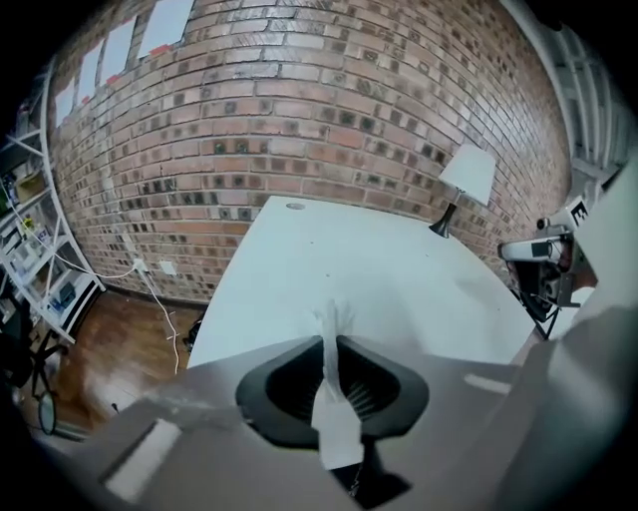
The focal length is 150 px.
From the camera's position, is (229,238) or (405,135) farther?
(229,238)

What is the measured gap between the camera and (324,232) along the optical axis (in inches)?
13.53

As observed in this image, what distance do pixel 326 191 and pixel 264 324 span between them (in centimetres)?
49.3

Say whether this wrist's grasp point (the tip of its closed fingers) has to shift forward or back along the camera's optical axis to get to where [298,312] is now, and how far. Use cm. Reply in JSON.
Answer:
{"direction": "forward", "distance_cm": 6.4}

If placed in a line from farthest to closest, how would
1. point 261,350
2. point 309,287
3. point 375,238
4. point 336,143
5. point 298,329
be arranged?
point 336,143
point 375,238
point 309,287
point 298,329
point 261,350

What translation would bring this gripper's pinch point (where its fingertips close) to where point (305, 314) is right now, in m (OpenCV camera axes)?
(-0.029, 0.010, 0.063)

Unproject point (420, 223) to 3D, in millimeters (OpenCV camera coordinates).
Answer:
(427, -169, 587)

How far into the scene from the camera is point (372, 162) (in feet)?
1.519

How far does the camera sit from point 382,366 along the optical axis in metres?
0.061

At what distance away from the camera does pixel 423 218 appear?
2.048 feet

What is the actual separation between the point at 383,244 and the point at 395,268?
93 millimetres

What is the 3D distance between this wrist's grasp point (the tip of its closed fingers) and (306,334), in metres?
0.058

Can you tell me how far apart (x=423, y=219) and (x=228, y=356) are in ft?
2.684

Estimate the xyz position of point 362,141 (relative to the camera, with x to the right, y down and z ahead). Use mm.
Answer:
(130, -401, 416)

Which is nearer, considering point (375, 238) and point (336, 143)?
point (375, 238)

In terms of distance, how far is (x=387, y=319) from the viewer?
186mm

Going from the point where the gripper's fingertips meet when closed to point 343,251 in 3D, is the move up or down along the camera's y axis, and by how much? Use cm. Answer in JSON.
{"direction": "up", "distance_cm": 7.4}

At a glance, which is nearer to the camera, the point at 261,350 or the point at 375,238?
the point at 261,350

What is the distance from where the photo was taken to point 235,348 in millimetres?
127

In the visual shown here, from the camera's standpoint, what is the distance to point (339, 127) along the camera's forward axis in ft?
1.261

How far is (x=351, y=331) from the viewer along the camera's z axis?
0.161m

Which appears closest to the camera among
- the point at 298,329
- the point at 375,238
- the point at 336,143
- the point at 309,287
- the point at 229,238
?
the point at 298,329

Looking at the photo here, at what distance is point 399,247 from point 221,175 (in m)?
0.610

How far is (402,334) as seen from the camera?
0.562ft

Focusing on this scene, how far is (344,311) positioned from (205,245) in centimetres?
69.4

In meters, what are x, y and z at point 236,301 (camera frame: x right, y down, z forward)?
(-0.106, 0.050, 0.167)

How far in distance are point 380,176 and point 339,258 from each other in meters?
0.427
